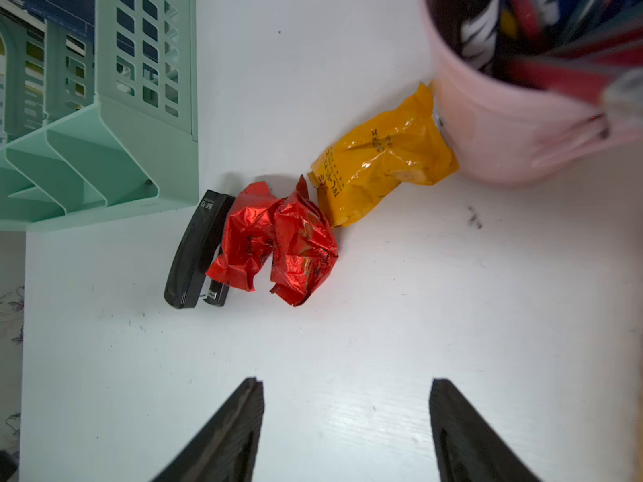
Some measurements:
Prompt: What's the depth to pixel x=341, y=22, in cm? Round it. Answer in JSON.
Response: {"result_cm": 23}

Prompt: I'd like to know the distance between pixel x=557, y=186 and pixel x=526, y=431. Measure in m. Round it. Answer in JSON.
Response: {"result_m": 0.15}

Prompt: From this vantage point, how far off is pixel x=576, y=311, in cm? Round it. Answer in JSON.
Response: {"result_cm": 15}

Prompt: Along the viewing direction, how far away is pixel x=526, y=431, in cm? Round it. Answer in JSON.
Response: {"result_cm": 16}

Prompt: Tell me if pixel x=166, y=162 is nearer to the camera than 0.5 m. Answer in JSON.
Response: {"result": true}

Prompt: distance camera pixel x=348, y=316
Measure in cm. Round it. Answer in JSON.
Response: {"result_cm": 22}

